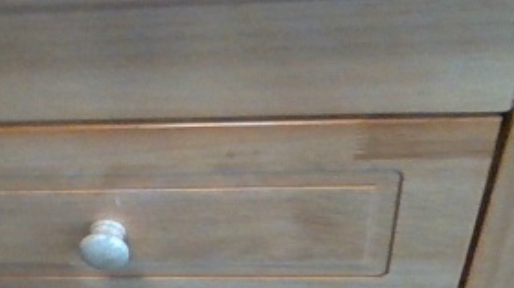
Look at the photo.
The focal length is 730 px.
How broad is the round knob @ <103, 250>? Around 2.3 centimeters, I'd say.
